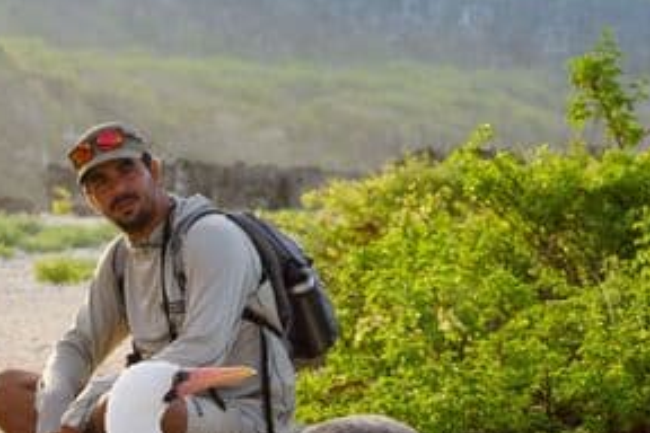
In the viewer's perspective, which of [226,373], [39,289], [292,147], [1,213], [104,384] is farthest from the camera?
[292,147]

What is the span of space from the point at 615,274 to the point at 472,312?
78 centimetres

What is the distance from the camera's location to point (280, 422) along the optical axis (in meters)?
7.04

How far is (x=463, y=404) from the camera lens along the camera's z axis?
753cm

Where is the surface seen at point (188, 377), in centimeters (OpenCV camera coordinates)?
(-39, 46, 466)

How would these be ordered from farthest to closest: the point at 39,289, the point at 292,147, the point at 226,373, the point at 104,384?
the point at 292,147, the point at 39,289, the point at 104,384, the point at 226,373

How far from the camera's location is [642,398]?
7.48 meters

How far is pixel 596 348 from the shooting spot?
7.61 meters

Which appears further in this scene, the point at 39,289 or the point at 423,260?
the point at 39,289

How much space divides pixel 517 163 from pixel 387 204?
1.85 m

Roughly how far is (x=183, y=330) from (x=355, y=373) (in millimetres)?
2148

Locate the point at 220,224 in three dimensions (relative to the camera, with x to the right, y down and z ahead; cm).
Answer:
(-43, 3, 668)

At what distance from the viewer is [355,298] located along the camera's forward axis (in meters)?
9.84

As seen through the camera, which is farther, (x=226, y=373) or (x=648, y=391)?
(x=648, y=391)

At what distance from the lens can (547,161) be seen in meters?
9.69

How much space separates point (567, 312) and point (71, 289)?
8.85 metres

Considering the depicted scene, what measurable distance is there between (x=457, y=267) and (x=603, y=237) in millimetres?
1000

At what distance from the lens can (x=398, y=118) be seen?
78311 millimetres

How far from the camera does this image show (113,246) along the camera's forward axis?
23.0 ft

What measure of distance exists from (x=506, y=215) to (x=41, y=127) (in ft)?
193

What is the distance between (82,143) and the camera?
255 inches

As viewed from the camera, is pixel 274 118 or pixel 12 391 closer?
pixel 12 391

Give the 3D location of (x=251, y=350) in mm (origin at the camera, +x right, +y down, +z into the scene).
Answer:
(-311, 570, 6879)
